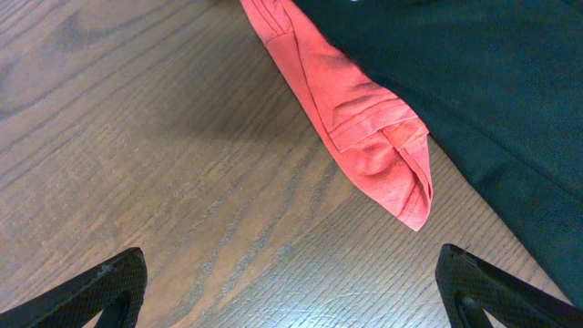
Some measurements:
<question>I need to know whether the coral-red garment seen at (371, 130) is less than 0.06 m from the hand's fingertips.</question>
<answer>No</answer>
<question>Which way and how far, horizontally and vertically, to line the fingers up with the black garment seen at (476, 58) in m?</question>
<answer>Right by 0.144 m / up by 0.050 m</answer>
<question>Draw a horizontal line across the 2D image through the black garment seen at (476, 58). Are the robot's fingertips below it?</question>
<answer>Yes</answer>
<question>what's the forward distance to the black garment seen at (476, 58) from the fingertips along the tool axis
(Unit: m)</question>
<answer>0.169 m</answer>
